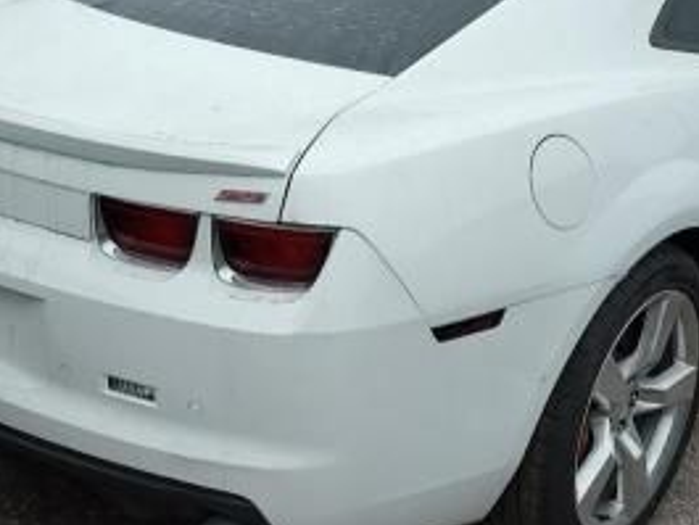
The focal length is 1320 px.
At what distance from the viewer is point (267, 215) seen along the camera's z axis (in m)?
2.27

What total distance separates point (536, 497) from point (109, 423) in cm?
86

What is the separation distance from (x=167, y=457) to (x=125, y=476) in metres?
0.11

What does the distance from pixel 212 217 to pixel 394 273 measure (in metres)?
0.33

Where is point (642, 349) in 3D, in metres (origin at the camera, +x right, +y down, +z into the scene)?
(0.66, 0.20, 2.92)

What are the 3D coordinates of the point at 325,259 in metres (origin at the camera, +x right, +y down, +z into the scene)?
(-0.04, -0.01, 2.28)

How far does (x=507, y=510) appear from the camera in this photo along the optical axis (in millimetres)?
2744

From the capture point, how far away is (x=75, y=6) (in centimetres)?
327

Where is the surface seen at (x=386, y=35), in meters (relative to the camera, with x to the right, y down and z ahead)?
(0.08, -0.49, 2.84)

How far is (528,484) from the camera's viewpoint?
8.80 ft

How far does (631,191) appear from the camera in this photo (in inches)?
107

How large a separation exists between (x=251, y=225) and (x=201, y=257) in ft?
0.39

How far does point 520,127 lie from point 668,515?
116 centimetres

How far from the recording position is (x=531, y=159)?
255 centimetres

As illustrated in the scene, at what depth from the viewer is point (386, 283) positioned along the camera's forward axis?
2296mm

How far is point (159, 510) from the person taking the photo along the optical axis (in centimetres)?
253

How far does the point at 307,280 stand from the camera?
7.52 feet
